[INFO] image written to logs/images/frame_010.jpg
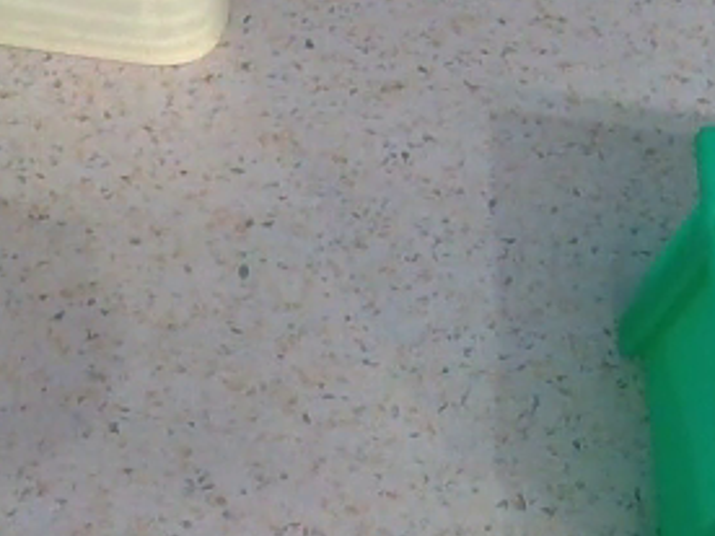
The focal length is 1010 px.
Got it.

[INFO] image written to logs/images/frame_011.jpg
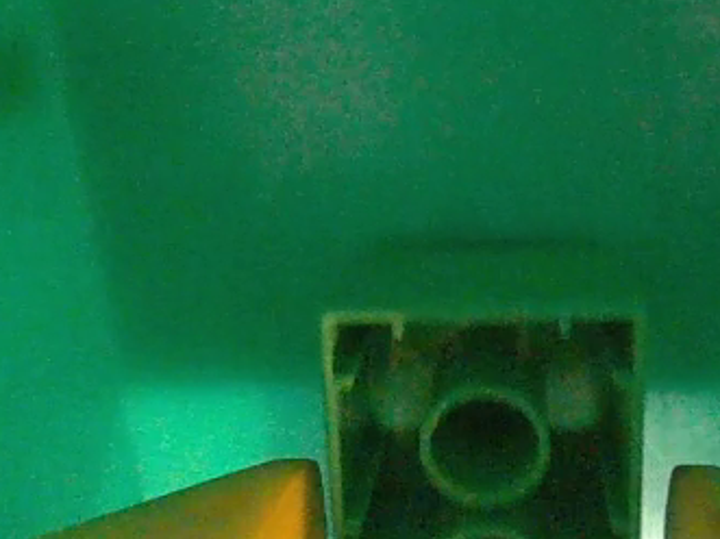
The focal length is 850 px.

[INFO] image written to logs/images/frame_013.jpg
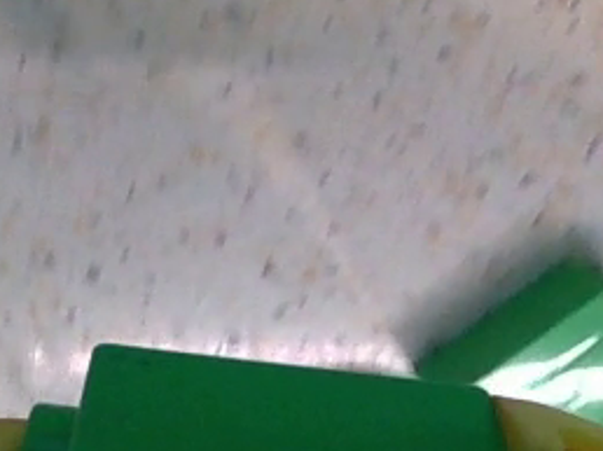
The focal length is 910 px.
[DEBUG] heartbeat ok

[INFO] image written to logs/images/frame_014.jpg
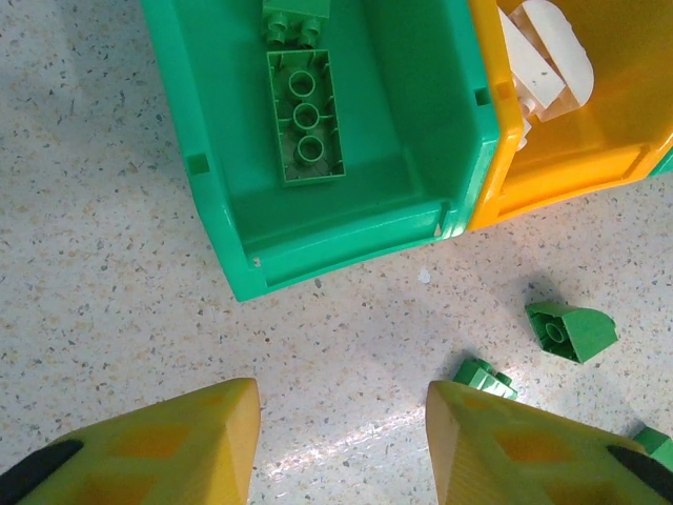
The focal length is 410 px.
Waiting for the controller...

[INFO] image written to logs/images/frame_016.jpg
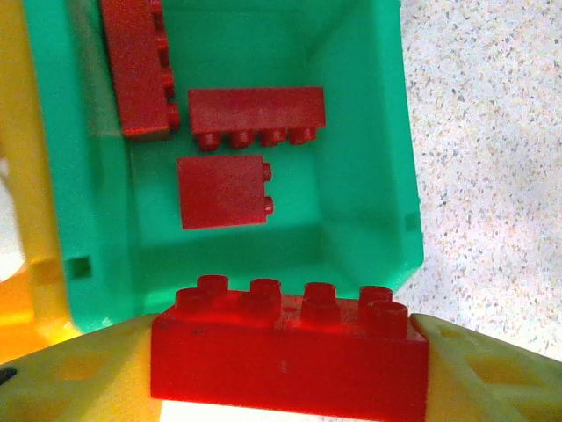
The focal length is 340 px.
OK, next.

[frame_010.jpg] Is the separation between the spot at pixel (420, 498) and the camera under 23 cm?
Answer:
no
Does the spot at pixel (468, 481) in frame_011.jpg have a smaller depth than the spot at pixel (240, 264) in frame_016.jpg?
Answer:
yes
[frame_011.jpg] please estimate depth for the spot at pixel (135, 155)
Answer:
10.3 cm
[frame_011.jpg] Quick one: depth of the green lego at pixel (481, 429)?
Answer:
8.9 cm
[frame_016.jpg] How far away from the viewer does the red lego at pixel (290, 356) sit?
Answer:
7.7 cm
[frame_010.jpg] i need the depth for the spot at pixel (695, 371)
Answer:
28.9 cm
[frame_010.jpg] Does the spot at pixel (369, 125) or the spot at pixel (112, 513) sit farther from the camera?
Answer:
the spot at pixel (369, 125)
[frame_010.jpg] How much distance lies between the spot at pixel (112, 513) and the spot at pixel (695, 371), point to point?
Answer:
17.8 cm
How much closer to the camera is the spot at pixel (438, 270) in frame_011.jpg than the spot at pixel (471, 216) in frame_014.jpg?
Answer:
11.0 cm
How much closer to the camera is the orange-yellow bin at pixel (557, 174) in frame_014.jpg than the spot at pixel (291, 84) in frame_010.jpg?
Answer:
18.2 cm
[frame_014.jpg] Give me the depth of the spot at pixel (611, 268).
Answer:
27.0 cm
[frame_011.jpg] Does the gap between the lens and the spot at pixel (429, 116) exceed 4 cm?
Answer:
yes
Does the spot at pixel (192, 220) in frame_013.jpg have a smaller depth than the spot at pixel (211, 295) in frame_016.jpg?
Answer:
no
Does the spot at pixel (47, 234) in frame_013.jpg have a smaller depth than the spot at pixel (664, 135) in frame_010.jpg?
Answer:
yes
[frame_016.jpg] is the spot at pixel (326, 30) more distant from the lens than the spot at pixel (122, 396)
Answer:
yes
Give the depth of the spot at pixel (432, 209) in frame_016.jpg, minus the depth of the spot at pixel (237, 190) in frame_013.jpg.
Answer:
5.3 cm
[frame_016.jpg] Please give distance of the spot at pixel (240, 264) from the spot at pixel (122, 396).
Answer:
11.9 cm
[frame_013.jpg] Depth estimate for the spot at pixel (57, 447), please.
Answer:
8.7 cm
